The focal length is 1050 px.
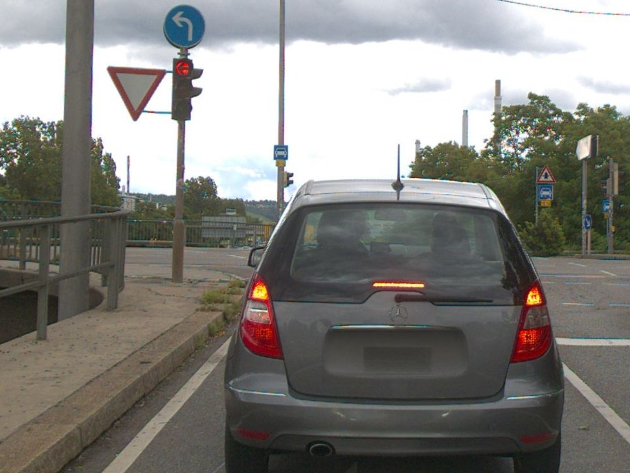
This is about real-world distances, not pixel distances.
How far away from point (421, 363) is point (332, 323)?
47 cm

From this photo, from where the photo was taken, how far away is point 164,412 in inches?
284

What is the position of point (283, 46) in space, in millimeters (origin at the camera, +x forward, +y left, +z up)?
(46429, 1398, 8051)

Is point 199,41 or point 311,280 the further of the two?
point 199,41

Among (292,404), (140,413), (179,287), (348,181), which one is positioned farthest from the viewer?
(179,287)

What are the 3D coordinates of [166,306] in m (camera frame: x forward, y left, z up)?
(12.46, 1.73, -0.77)

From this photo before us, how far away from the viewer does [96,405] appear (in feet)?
21.6

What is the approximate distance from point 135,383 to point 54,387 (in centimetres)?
53

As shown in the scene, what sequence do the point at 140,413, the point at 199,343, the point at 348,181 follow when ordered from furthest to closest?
the point at 199,343 → the point at 140,413 → the point at 348,181

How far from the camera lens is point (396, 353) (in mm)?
5091

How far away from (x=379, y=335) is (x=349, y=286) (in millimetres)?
307

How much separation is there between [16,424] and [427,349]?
2.46m

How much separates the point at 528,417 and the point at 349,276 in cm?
109

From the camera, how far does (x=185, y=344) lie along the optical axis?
30.5 feet

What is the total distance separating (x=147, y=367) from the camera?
7.99 m

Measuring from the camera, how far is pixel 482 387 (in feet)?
16.5

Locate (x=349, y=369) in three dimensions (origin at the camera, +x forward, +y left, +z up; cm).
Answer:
(508, -17, -61)

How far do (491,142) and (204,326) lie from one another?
215 feet

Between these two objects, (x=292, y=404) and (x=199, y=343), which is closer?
(x=292, y=404)

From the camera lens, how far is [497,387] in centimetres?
503

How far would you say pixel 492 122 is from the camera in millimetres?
75943

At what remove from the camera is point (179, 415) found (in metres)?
7.17

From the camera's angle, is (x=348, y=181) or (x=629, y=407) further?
(x=629, y=407)
